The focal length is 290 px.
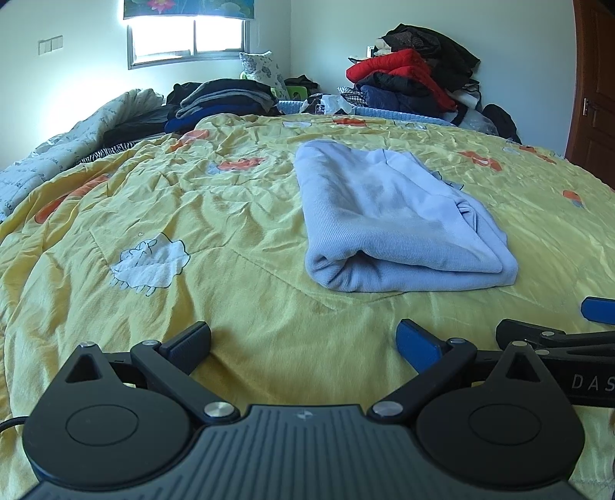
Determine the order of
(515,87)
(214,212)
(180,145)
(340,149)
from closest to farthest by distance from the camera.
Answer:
(214,212)
(340,149)
(180,145)
(515,87)

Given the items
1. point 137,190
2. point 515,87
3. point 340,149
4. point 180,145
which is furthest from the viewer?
point 515,87

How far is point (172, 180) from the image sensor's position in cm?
32.3

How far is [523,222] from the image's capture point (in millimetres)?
255

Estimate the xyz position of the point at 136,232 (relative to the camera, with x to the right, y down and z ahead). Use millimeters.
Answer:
(-152, -21, 228)

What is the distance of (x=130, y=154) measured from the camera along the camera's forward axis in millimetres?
523

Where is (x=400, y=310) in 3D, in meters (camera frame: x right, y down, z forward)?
(0.056, 0.032, 0.161)

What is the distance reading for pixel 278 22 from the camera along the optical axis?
2.13 m

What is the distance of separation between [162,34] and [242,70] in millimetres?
776

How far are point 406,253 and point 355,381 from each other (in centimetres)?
7.7

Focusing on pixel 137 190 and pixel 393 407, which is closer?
pixel 393 407

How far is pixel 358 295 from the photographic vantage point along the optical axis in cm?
17.1

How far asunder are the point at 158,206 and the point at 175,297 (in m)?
0.14

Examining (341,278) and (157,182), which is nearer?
(341,278)

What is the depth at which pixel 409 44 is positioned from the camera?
136.8 centimetres

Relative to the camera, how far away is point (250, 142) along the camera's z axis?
0.48 m

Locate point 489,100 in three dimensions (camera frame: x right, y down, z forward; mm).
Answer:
(1416, -1184, 1621)

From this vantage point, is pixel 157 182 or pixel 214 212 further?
pixel 157 182

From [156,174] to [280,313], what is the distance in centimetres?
27.6

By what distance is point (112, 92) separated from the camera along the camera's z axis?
1.37m

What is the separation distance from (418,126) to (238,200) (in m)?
0.65

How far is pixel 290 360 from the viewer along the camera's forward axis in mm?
135

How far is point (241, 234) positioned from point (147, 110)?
103.8 cm
